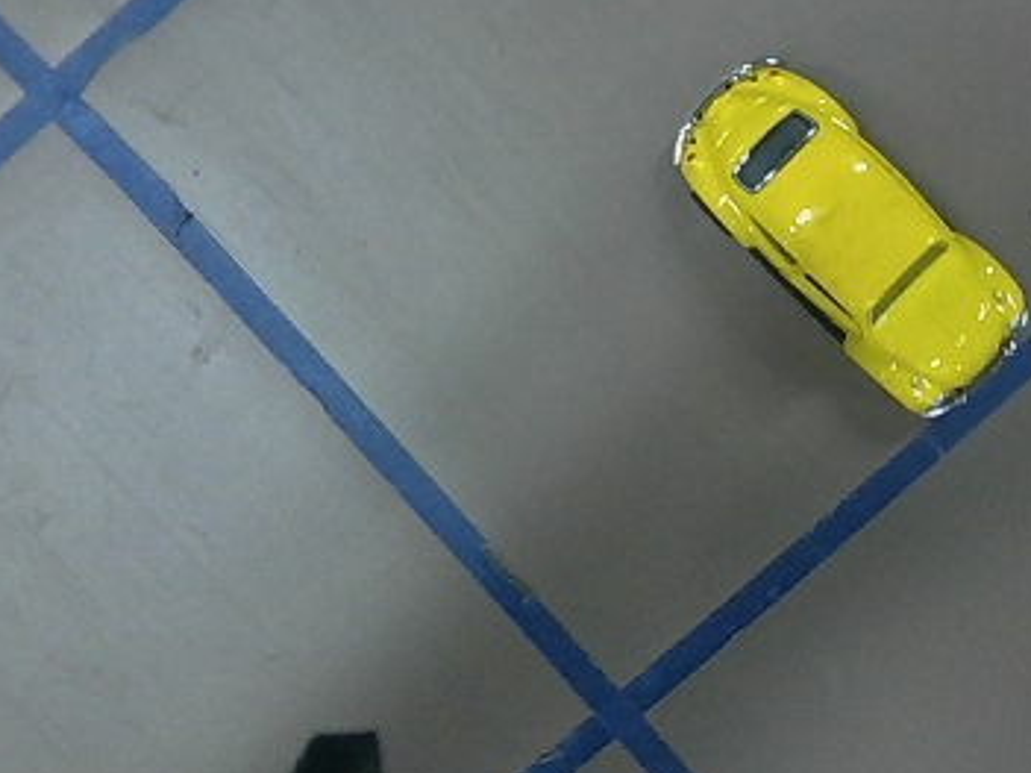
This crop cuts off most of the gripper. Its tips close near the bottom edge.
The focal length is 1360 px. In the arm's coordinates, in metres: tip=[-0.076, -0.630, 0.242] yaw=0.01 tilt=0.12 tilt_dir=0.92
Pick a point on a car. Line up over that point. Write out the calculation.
Car: at (923, 310)
Going straight down, the gripper lands at: (670, 461)
Error right in the image: about 0.067 m
Error up in the image: about 0.044 m
Image right, in the arm's axes = (cos(yaw), sin(yaw)) = (cos(0.01), sin(0.01)) = (1.000, 0.010)
Image up, in the arm's axes = (-sin(yaw), cos(yaw)) = (-0.010, 1.000)
Move = error right * image right + error up * image up = 0.067 * (1.000, 0.010) + 0.044 * (-0.010, 1.000) = (0.067, 0.045) m
Target = tip + move = (-0.076, -0.630) + (0.067, 0.045) = (-0.009, -0.585) m
Distance to move = sqrt(0.067^2 + 0.045^2) = 0.081 m
Lined up before moving (within 0.02 m)? 0.081 >= 0.02, so no
